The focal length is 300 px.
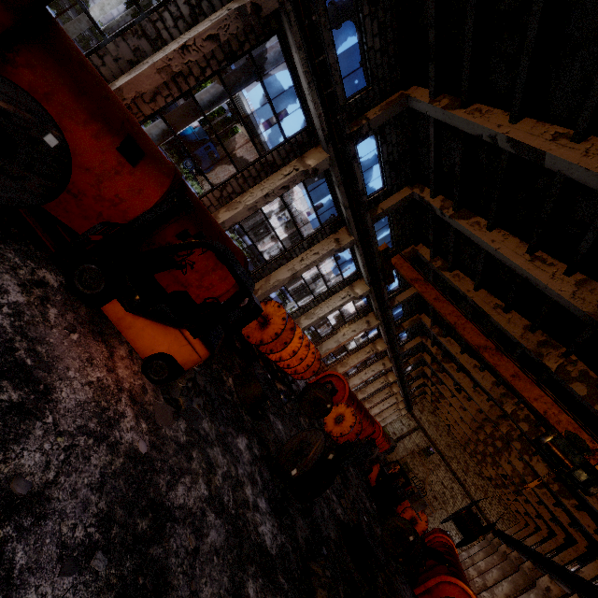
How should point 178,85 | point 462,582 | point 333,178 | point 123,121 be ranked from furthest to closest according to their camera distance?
point 462,582 > point 333,178 > point 178,85 > point 123,121

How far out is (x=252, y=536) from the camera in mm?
5398

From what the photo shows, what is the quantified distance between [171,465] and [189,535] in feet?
3.07

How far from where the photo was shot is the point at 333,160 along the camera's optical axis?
426 inches

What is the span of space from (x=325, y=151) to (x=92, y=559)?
11500 mm

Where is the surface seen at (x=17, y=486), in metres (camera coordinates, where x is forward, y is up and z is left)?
(2.68, -1.68, 2.52)

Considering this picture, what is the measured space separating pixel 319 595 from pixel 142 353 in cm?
603

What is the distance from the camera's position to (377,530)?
1427 centimetres

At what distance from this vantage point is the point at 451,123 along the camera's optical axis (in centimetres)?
974

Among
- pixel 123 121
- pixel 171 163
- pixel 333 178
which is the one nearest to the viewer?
pixel 123 121

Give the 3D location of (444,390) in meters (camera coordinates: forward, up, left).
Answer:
(33.78, -10.29, -16.42)

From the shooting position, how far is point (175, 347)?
5.14 m

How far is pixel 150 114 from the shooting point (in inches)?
336

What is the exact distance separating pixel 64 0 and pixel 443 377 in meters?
45.5

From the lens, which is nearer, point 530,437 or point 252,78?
point 252,78

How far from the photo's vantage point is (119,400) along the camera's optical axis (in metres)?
4.33

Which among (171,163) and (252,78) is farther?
(252,78)

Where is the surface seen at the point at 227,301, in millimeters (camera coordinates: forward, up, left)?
(6258, -49, 1496)

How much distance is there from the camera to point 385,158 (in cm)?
1295

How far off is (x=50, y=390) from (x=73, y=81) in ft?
14.8

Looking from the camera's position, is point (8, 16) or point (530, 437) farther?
point (530, 437)

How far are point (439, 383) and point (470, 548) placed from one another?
21.2 metres

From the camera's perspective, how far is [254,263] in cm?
3619
